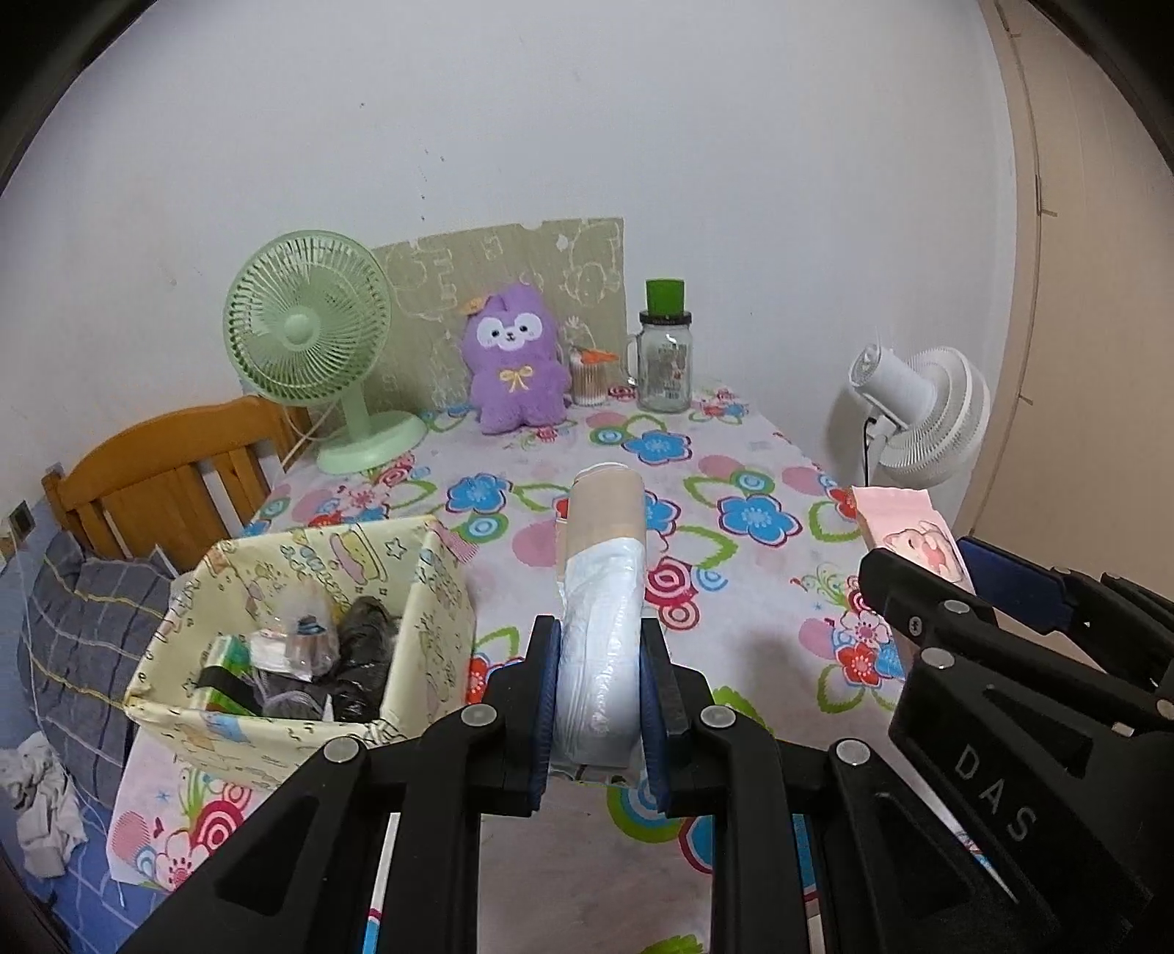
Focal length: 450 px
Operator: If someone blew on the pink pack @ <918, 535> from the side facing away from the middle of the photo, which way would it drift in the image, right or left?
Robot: left
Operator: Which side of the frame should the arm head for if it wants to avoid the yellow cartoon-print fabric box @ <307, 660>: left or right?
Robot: right
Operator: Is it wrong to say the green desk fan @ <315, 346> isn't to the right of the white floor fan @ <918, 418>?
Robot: no
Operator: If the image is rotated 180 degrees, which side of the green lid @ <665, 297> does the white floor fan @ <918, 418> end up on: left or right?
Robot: left
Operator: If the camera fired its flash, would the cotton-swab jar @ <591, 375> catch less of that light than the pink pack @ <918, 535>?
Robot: yes
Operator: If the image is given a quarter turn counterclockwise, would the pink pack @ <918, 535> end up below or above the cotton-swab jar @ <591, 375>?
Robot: above
